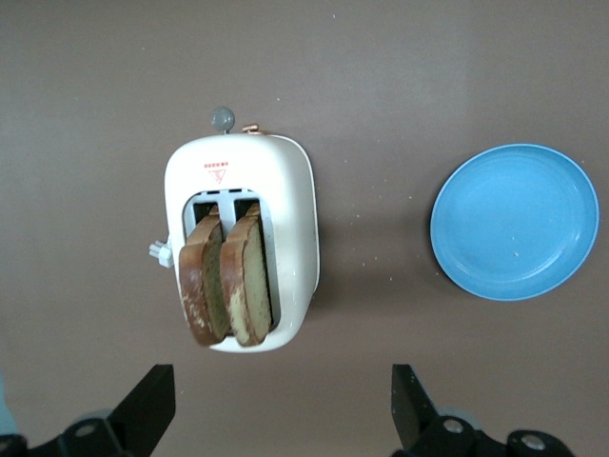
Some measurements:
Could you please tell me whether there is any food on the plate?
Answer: No, the plate is empty.
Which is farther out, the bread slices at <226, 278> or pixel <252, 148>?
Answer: pixel <252, 148>
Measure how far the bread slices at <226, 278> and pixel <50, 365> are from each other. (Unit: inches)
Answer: 20.5 inches
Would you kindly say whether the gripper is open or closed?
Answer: The gripper is open, with its two dark fingers spread wide apart.
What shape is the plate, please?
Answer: Round, like a circle
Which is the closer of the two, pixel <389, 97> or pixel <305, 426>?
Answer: pixel <389, 97>
